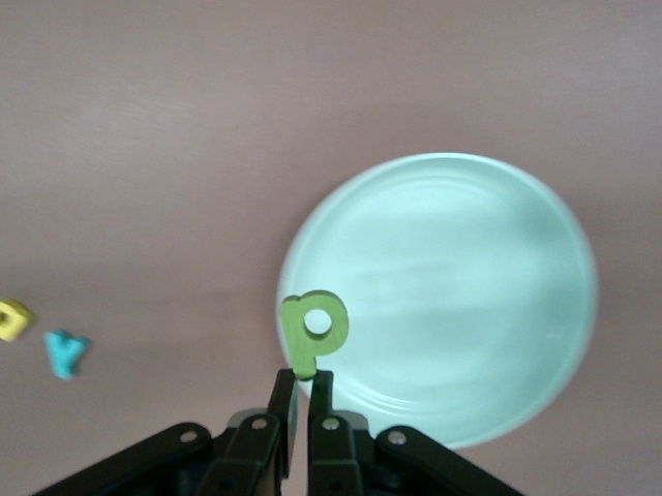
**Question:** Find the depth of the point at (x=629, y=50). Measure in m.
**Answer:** About 0.247 m.

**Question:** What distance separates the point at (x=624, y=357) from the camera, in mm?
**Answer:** About 287 mm.

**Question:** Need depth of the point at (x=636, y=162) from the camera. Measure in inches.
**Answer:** About 10.3 in.

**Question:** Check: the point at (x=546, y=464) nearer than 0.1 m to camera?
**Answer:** No.

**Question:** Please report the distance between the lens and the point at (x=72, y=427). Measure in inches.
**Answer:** About 11.8 in.

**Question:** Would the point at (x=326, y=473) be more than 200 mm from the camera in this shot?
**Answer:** No.

